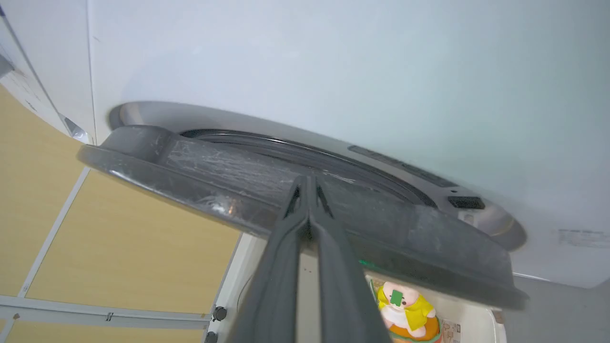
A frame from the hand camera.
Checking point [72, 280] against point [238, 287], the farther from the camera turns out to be point [238, 287].
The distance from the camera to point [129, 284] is 92.6 cm.
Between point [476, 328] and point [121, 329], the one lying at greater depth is point [121, 329].
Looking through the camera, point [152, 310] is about 98.4 cm away.
